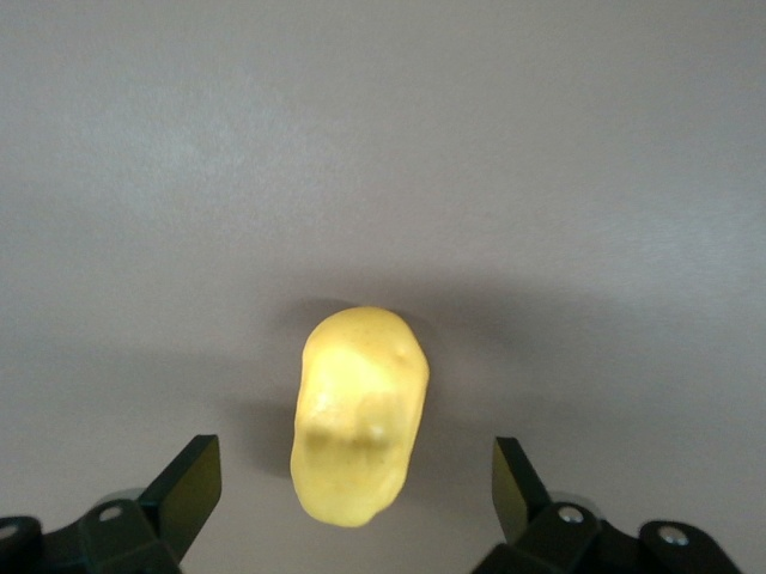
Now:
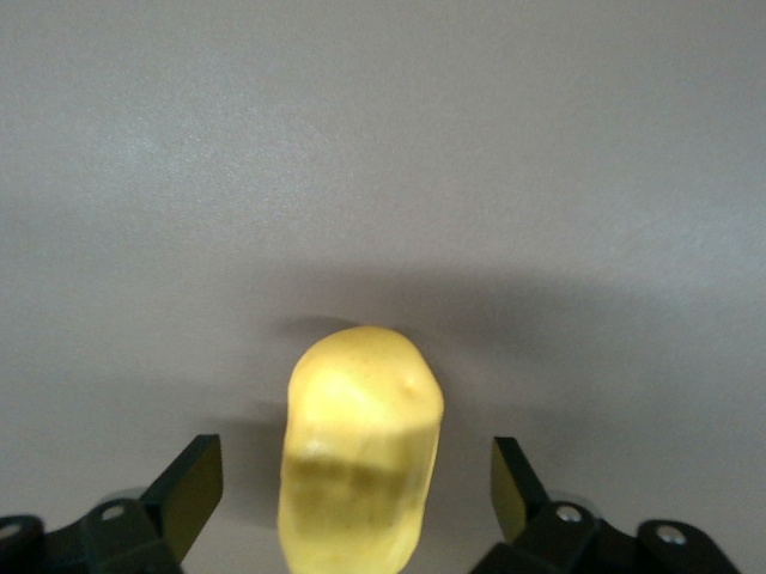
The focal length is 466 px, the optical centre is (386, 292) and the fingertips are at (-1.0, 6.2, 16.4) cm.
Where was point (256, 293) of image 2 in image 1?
[275, 278]
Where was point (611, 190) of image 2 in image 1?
[598, 203]
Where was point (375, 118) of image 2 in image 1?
[380, 134]
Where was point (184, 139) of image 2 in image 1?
[220, 146]
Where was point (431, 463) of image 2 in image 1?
[418, 420]
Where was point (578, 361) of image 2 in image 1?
[564, 359]
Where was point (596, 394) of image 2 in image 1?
[580, 388]
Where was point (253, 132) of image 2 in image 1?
[278, 142]
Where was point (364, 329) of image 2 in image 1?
[366, 308]
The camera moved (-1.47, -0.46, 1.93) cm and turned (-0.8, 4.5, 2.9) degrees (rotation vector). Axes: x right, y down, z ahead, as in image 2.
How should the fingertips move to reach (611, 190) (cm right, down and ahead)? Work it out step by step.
Match in image 1: (598, 203)
Lens distortion: small
With the camera's turn undone = (598, 203) rotated by (0.8, -4.5, -2.9) degrees = (551, 190)
Parallax in x = 551 - 611 = -60 px
Pixels from centre = 551 - 386 = 165 px
Depth = (focal length · move right - pixels from centre · move ahead) / parallax = (466 · (-1.47) - 165 · 1.93) / (-60) = (-685.02 - 318.45) / (-60) = -1003.47 / (-60) = 16.7 cm
Right of the camera = (x - centre x) · depth / focal length = (611 - 386) · 16.7 / 466 = 8.1 cm
Down from the camera = (y - centre y) · depth / focal length = (190 - 292) · 16.7 / 466 = -3.7 cm
From the fingertips = (right, down, depth) - fingertips = (8.1, -3.7, 16.7) - (-1.0, 6.2, 16.4) = (9.1, -9.9, 0.3) cm
Would the fingertips close on that exact spot? no
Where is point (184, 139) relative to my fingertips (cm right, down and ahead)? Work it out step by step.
Match in image 1: (220, 146)
Lens distortion: small
With the camera's turn undone = (220, 146) rotated by (0.8, -4.5, -2.9) degrees = (169, 144)
Parallax in x = 169 - 184 = -15 px
Pixels from centre = 169 - 386 = -217 px
Depth = (focal length · move right - pixels from centre · move ahead) / parallax = (466 · (-1.47) - (-217) · 1.93) / (-15) = (-685.02 - (-418.81)) / (-15) = -266.21 / (-15) = 17.7 cm
Right of the camera = (x - centre x) · depth / focal length = (184 - 386) · 17.7 / 466 = -7.7 cm
Down from the camera = (y - centre y) · depth / focal length = (139 - 292) · 17.7 / 466 = -5.8 cm
From the fingertips = (right, down, depth) - fingertips = (-7.7, -5.8, 17.7) - (-1.0, 6.2, 16.4) = (-6.7, -12.0, 1.3) cm
Would the fingertips close on that exact spot? no
